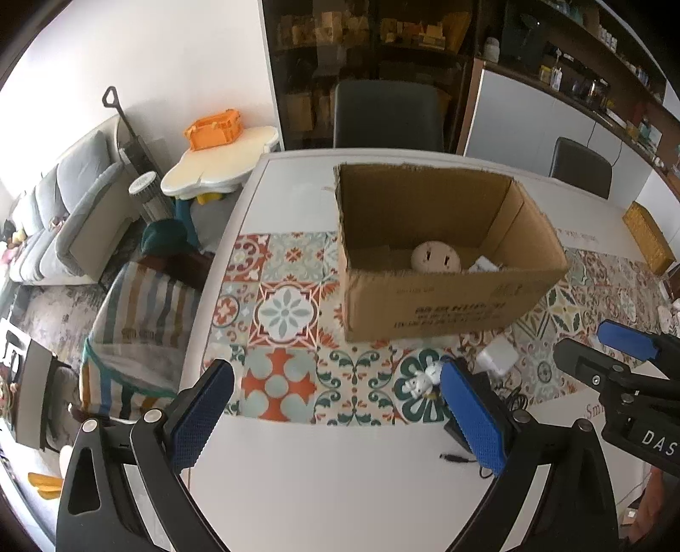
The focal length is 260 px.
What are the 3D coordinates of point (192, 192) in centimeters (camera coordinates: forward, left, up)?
(100.6, 66.2, 44.2)

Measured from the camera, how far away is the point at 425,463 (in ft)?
0.75

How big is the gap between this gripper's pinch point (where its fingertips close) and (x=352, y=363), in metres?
0.18

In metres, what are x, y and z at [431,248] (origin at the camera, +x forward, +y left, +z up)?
(0.335, -0.127, 0.054)

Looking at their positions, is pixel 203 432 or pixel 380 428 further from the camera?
pixel 380 428

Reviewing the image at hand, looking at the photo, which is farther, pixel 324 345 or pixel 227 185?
pixel 227 185

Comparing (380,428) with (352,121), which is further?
(352,121)

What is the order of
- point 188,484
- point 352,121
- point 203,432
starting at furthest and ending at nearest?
1. point 352,121
2. point 188,484
3. point 203,432

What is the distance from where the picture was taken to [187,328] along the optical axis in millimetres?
406

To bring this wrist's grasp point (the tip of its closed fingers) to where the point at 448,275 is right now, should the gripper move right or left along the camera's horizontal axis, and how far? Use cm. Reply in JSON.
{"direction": "right", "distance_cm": 8.3}

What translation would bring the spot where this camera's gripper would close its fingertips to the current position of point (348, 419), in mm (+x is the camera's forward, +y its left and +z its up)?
(133, -12, -109)

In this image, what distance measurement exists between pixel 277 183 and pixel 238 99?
113.1 cm

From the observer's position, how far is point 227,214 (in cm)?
151.4

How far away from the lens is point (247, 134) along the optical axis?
1.20m

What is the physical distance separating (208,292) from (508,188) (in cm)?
44.4

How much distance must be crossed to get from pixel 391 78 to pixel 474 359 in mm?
1164

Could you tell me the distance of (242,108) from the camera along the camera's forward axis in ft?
3.81

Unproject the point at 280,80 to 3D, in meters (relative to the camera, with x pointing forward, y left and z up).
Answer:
(0.824, 0.241, 0.880)

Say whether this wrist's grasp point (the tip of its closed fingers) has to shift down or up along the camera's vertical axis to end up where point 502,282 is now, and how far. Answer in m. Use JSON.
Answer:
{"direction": "up", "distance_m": 0.041}

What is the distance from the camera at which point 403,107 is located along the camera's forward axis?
0.70m

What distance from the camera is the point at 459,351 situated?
0.978 ft

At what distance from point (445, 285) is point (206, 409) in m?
0.18

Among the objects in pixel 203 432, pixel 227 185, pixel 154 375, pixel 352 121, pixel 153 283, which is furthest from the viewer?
pixel 227 185

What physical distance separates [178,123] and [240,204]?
54.31 inches

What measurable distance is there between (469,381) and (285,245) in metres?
0.36

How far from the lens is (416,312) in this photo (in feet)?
0.79

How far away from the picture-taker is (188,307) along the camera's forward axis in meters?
0.42
